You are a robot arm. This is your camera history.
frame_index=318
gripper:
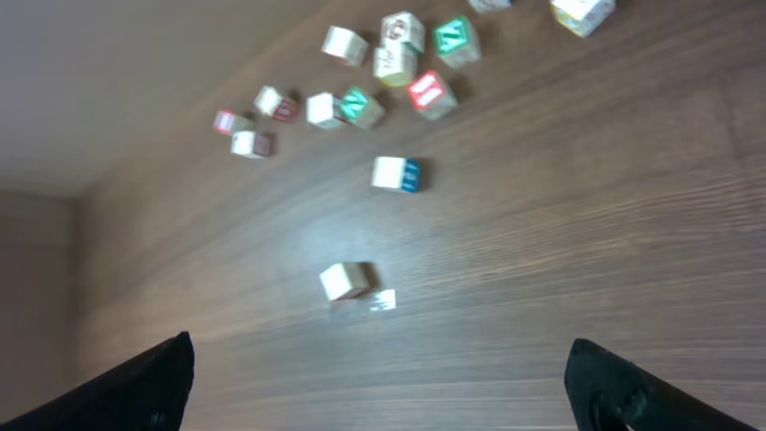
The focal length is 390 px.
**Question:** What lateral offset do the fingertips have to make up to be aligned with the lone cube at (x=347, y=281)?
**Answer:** 3.3 cm to the left

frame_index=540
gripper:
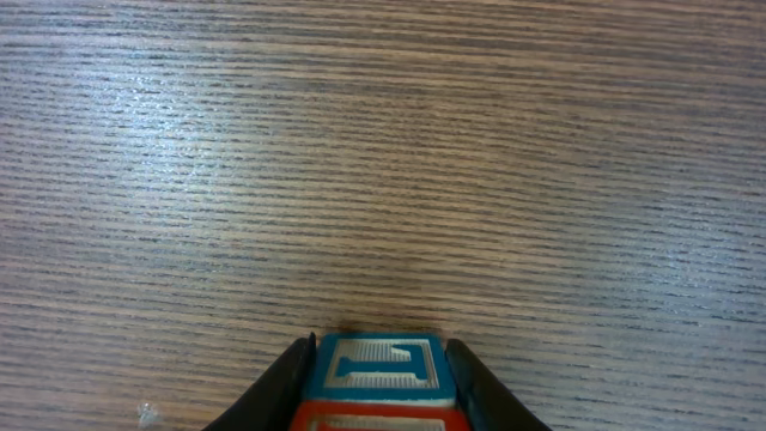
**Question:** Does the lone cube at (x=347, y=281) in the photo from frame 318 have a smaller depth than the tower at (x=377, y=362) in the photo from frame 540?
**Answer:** no

